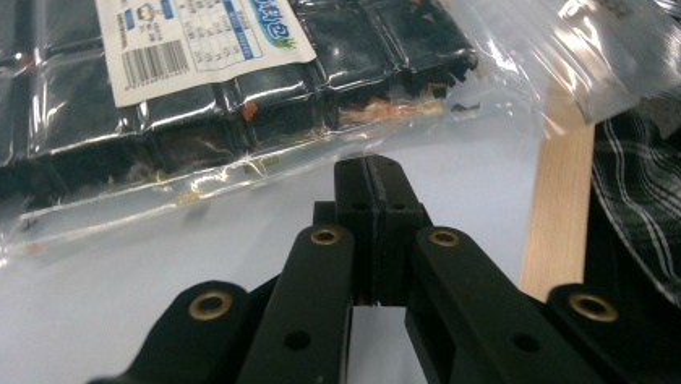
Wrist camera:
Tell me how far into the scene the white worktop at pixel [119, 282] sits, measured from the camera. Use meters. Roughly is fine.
Depth: 0.11 meters.
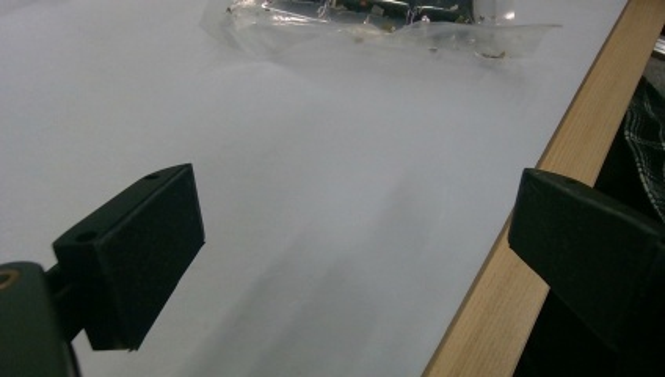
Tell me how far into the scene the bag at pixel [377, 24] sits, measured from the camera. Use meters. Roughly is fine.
Depth: 0.24 meters.
